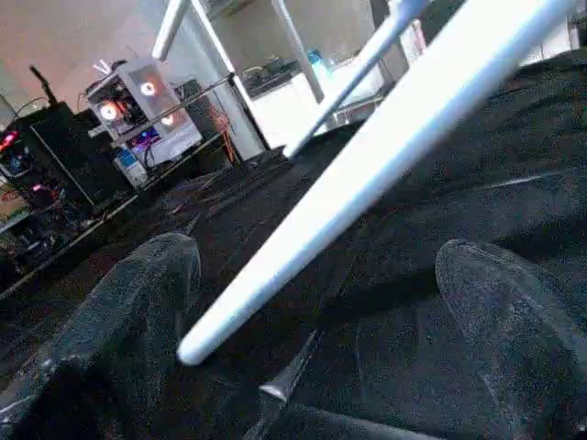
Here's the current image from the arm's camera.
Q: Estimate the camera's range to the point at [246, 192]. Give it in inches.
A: approximately 27.2 inches
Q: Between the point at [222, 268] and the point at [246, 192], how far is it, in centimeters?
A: approximately 24.9 centimeters
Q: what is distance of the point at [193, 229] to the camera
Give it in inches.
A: approximately 26.0 inches
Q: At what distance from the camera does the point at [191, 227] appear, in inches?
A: approximately 26.6 inches
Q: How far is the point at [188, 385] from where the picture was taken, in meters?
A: approximately 0.306 meters
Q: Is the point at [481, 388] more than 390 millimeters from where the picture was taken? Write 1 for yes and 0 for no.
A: 0
